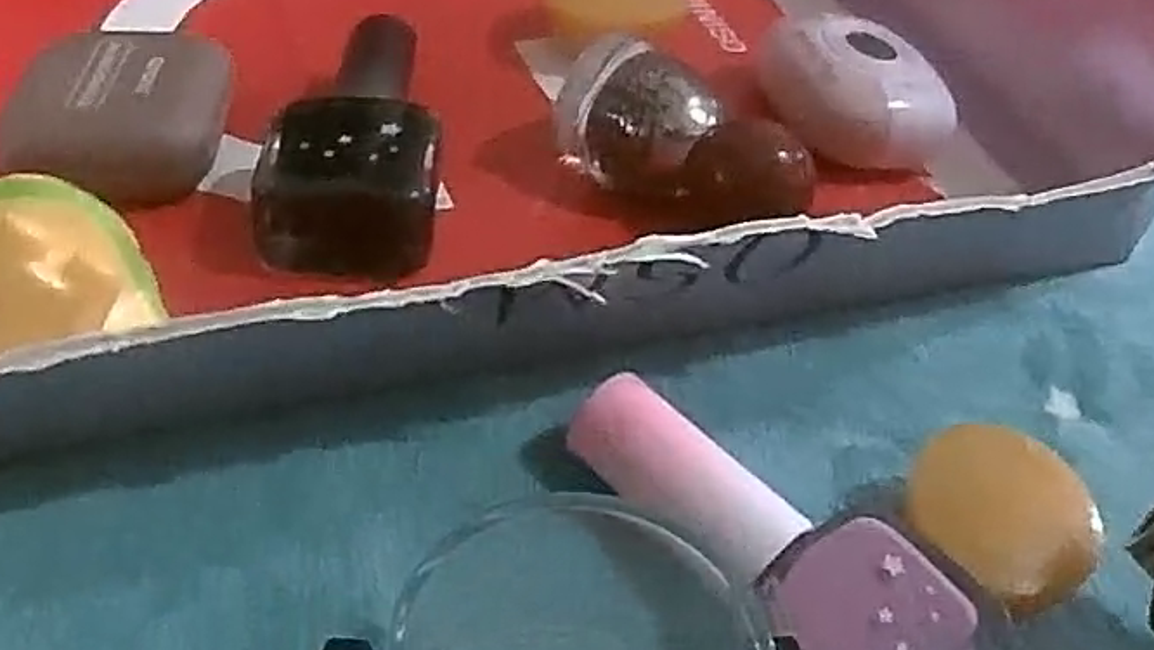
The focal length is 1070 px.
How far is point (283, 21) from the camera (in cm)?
26.5
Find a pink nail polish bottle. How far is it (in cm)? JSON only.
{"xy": [886, 633], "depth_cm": 14.8}
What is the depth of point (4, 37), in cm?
24.5
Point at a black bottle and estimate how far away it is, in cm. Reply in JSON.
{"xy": [347, 179], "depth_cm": 19.0}
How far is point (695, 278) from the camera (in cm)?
17.4
